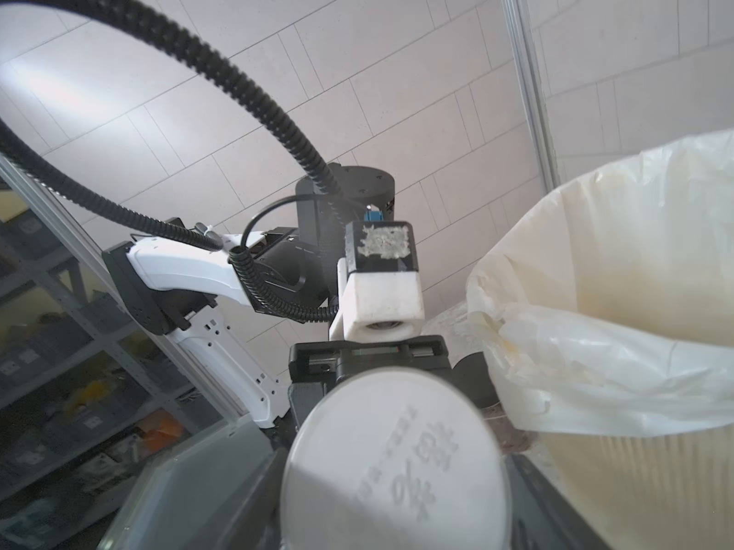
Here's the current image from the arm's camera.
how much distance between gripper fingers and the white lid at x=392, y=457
Approx. 1.7 cm
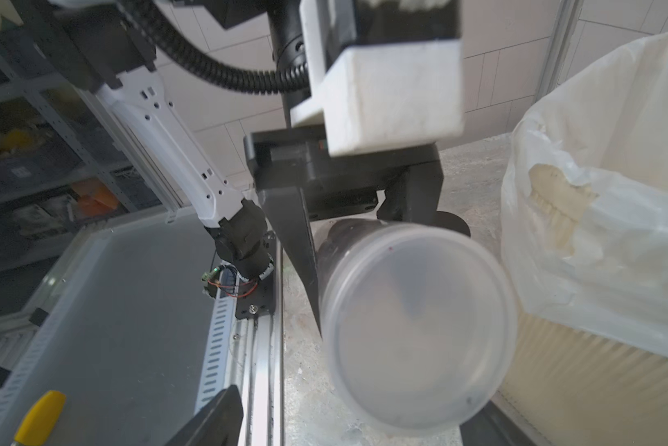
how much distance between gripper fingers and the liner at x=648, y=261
Approx. 13.5 cm
